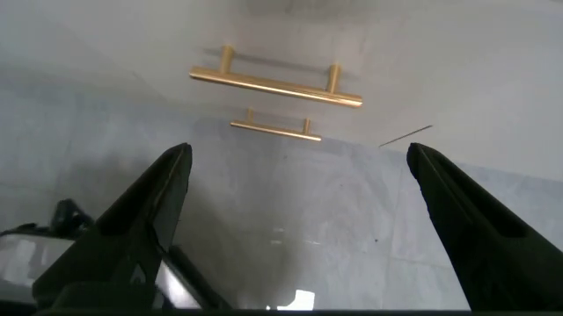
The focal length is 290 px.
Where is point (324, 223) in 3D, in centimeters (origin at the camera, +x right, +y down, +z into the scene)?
(10.3, 15.2, 65.7)

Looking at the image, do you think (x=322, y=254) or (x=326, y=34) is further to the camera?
(x=322, y=254)

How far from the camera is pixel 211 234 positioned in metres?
0.65

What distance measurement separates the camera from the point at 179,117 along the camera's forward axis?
2.217 feet

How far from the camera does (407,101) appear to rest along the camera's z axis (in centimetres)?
28.0

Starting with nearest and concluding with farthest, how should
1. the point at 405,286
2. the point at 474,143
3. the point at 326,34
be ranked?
the point at 326,34
the point at 474,143
the point at 405,286

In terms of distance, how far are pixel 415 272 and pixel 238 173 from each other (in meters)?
0.46

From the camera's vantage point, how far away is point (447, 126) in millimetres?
330

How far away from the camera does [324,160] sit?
67.2 centimetres

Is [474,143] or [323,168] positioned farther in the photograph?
[323,168]

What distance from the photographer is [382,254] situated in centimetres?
64.8

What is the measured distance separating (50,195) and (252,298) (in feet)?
1.72

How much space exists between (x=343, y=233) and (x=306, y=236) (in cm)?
8.5

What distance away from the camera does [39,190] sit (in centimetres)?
66.1

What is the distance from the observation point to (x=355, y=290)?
63.8 cm

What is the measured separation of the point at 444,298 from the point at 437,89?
588 millimetres

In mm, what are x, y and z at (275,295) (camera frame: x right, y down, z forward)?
(-8, 310, 639)

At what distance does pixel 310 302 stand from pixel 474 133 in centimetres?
48.9

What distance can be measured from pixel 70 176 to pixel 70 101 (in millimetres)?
179

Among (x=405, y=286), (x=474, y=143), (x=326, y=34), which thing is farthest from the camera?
(x=405, y=286)

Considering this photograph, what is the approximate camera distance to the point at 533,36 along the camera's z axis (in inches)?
6.09

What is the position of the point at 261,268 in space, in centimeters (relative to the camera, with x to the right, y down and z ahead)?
(-3.9, 25.1, 64.6)
